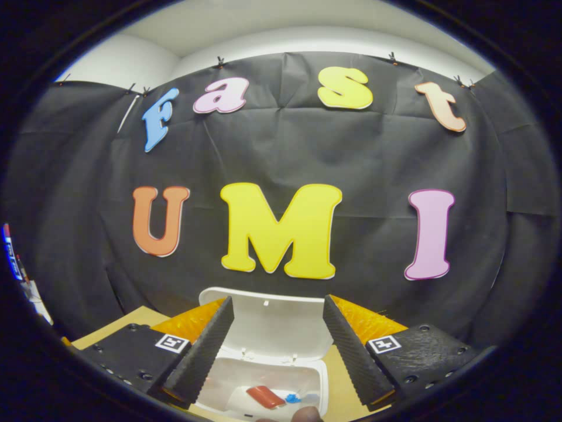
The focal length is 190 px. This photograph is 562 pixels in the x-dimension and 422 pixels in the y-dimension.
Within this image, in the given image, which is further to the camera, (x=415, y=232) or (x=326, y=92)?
(x=326, y=92)

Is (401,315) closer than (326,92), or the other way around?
(401,315)

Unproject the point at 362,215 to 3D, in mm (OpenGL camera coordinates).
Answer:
(221, -12, -475)

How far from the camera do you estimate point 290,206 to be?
0.510 metres

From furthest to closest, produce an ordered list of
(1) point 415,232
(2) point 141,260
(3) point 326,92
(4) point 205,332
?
(2) point 141,260 → (3) point 326,92 → (1) point 415,232 → (4) point 205,332

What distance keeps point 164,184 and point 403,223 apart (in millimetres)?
808

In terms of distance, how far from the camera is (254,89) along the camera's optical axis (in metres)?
0.589

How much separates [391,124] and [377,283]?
567 millimetres

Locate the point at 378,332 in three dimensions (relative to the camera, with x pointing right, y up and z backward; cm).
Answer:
(5.4, -7.6, -7.1)

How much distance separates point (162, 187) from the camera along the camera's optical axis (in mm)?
596

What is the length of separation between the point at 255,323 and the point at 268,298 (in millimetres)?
63

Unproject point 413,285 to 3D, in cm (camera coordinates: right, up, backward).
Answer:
(40.1, -24.9, -41.7)

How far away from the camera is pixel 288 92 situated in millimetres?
561

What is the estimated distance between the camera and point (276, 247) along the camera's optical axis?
0.505 m

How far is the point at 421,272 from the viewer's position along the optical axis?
1.333 feet

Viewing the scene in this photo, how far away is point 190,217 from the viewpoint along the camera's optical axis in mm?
559

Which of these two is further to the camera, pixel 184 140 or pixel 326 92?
pixel 184 140

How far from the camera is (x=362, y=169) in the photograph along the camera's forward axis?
1.602ft

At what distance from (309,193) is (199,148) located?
42.7 cm

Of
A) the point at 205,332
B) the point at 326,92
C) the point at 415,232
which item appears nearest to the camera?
the point at 205,332

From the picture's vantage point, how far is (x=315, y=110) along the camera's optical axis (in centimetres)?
53.4

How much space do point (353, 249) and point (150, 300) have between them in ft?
2.782

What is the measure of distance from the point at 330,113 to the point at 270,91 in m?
0.262
